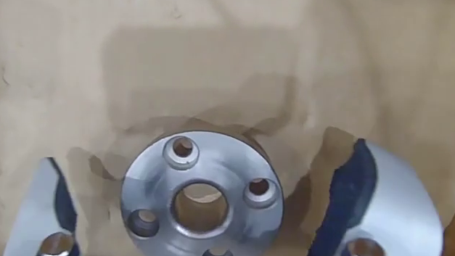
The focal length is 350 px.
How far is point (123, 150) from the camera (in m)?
0.136
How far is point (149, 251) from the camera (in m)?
0.116
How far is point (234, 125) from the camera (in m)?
0.130
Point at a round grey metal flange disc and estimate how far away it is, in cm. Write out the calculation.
Location: (186, 233)
Edges: (121, 204), (282, 204)
Apparent size = 282 - 121 = 161 px
Real size ≈ 5.2 cm
Depth = focal length · real size / apparent size = 350 · 5.2 / 161 = 11.3 cm
